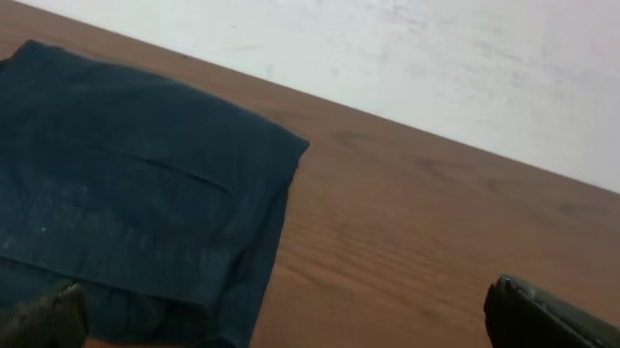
Question: How much more forward travel do the fingers need to be level with the black garment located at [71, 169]? Round it.
Answer: 18 centimetres

Question: Looking at the image, how far left or right of the fingertips is the black garment? Round it.
Answer: 14 centimetres to the left

